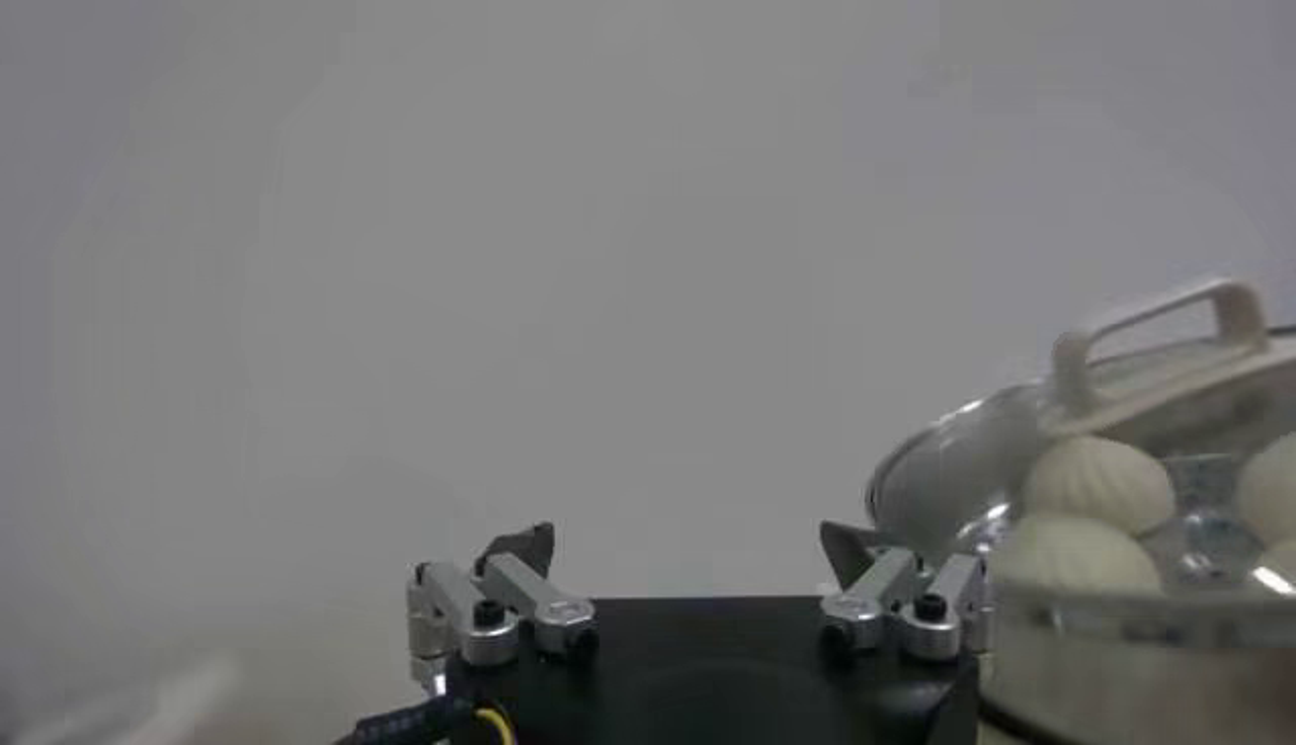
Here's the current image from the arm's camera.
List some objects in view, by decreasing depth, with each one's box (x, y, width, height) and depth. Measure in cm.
- white steamed bun: [1023, 437, 151, 97]; 35.5 cm
- metal steamer pot: [867, 279, 429, 466]; 19.4 cm

